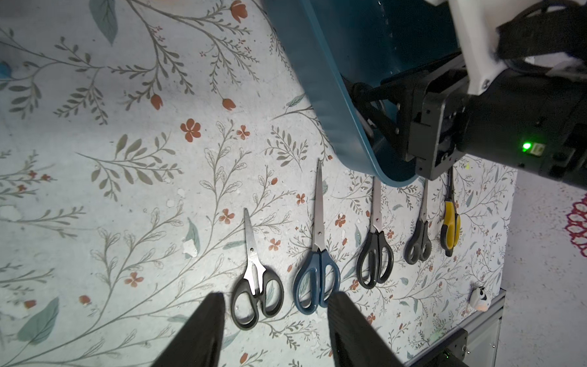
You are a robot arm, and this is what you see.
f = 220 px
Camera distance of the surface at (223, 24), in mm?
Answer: around 173 millimetres
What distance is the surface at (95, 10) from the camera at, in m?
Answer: around 0.135 metres
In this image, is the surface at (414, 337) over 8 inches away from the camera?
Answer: yes
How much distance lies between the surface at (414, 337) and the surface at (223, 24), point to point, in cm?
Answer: around 51.8 centimetres
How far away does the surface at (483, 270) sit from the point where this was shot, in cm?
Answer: around 51.6 centimetres
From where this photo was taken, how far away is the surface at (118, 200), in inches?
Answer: around 6.1 inches
